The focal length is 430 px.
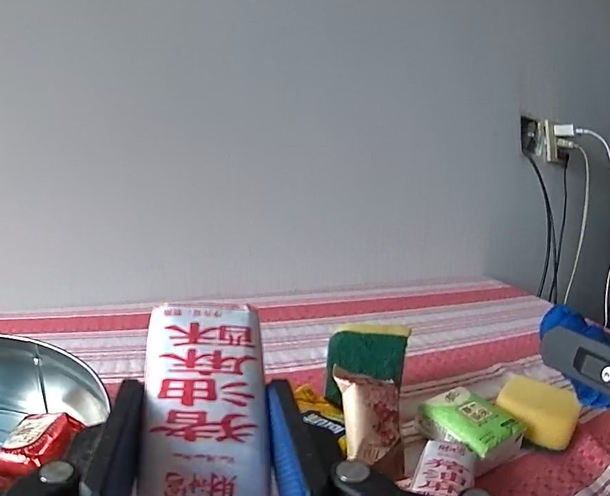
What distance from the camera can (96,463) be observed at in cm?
6.9

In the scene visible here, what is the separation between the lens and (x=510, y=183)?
73.2 centimetres

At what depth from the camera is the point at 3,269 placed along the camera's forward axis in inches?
17.16

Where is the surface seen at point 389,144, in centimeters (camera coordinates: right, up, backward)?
(13.0, 15.3, -61.4)

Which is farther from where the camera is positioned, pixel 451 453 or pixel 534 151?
pixel 534 151

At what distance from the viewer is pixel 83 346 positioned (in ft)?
1.221

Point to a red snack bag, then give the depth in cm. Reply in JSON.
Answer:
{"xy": [25, 442], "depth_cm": 17.0}

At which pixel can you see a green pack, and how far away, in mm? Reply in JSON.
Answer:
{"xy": [469, 421], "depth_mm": 245}

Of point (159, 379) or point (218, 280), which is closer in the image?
point (159, 379)

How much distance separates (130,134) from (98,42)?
0.129 meters

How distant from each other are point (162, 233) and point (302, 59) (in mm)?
300

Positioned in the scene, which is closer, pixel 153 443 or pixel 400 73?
pixel 153 443

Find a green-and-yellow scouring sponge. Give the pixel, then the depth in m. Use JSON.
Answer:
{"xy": [365, 358], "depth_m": 0.274}

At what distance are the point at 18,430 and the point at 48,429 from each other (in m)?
0.022

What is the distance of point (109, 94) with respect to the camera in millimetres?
454

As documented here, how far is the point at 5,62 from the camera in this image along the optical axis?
0.392m

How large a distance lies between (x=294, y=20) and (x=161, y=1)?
178 mm

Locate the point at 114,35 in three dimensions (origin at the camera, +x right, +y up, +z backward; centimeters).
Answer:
(-21.8, 27.0, -44.1)

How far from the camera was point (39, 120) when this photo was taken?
1.394 ft

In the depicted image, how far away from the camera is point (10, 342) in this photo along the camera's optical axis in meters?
0.229
